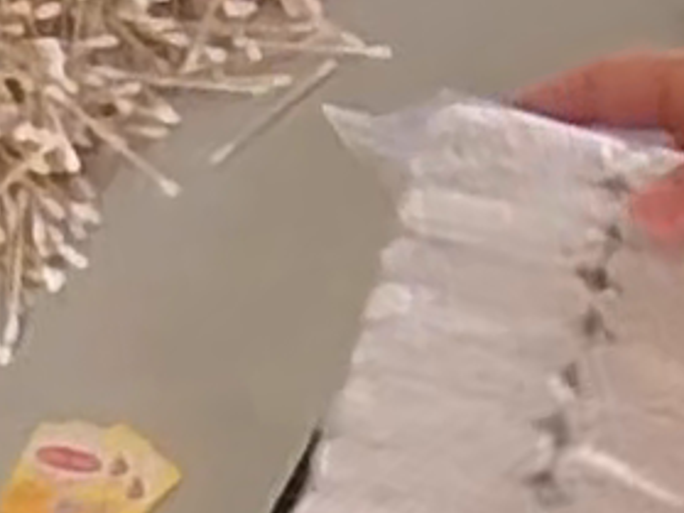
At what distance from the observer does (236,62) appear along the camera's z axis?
80.5 cm

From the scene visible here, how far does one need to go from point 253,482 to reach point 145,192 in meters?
0.149

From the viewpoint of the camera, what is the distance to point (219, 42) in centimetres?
80.9

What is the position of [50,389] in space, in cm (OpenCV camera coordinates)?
(-11.7, 5.5, 74.3)

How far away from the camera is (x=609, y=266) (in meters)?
0.473

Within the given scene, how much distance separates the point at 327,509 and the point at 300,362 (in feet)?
0.956

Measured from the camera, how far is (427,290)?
1.545 ft

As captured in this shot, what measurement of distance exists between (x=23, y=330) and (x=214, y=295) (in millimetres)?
80

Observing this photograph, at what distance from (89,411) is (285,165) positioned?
0.445ft

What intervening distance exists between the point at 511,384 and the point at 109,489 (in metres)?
0.296

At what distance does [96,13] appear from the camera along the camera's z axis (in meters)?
0.811

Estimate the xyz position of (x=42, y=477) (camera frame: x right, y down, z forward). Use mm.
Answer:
(-116, 88, 718)

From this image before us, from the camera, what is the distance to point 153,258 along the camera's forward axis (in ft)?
2.526

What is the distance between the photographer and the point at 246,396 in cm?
72.8

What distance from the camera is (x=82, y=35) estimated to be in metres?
0.806

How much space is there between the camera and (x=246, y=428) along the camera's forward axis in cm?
71.9

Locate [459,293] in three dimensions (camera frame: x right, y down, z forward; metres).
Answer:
(0.031, 0.010, 0.472)

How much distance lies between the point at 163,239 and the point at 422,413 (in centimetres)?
34.2
